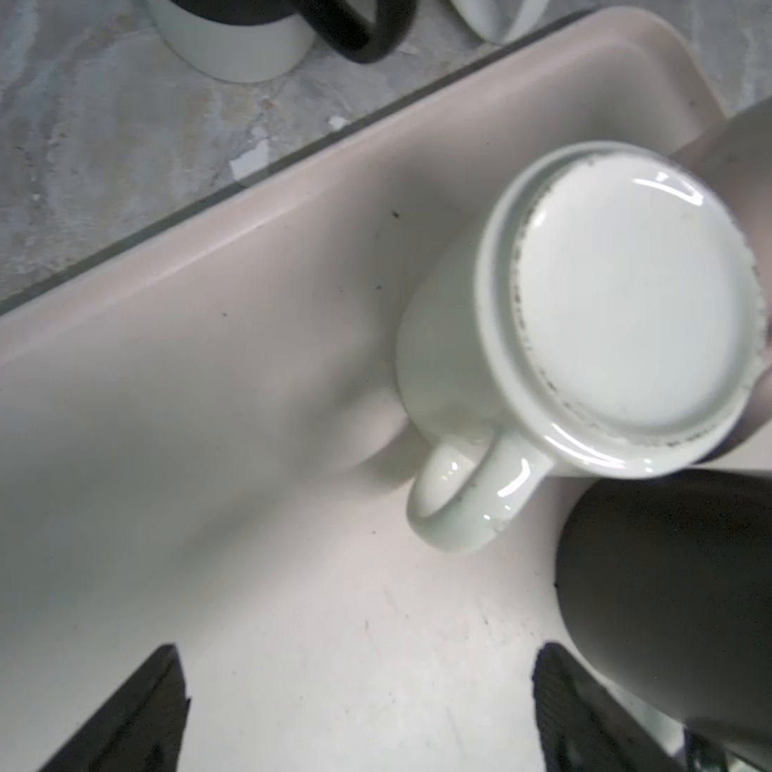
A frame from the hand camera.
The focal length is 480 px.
Going straight to the black mug @ (241, 13) from the white mug @ (580, 342), does the wrist move toward the image's right or left side?
[A] right [B] left
B

If the wrist rolled 180 degrees so the camera is upside down, would the black mug @ (241, 13) show up to the left or right of the white mug @ (580, 342)?
[A] right [B] left
A

Assuming grippers parked at each side edge of the image and the closer one picks things up, will the left gripper pick up the pink tray @ (123, 478)?
[A] no [B] yes
B

